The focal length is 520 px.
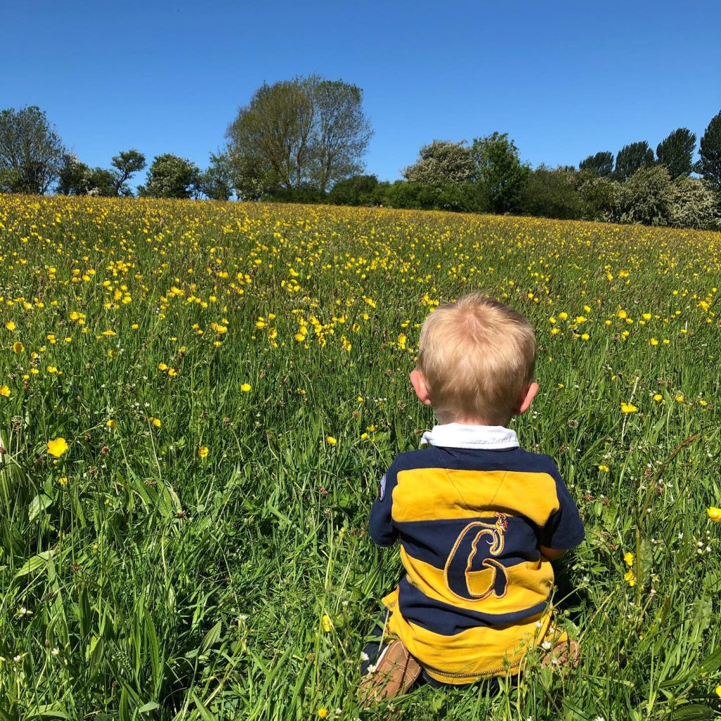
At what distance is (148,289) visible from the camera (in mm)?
4648

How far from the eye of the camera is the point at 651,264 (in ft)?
27.0

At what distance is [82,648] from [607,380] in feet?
10.3

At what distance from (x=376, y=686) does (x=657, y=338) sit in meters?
3.68

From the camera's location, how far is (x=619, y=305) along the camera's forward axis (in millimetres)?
5191

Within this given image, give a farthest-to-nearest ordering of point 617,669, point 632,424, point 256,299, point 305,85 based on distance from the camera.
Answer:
point 305,85, point 256,299, point 632,424, point 617,669

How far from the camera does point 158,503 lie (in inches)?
79.3

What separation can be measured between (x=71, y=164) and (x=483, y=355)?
205 feet

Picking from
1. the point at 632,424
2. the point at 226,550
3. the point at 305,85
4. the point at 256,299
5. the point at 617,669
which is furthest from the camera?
the point at 305,85

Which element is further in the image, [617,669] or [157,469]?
[157,469]

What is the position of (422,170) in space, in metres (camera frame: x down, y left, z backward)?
(-19.39, -6.37, -53.41)

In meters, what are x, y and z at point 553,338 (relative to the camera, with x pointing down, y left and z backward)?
(-0.17, -1.51, -4.09)

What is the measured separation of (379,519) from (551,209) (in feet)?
135

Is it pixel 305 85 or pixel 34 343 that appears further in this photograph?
pixel 305 85

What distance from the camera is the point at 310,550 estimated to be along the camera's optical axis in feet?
6.73

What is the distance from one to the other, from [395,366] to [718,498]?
179 cm

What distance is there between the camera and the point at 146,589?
1.54m

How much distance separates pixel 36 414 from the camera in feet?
8.02

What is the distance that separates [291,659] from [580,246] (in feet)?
34.1

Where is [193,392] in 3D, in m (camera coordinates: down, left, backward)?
(0.17, 0.89, -2.78)

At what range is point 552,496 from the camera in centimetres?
152

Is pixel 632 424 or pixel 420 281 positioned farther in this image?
pixel 420 281

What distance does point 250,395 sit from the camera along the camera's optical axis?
2.88 m
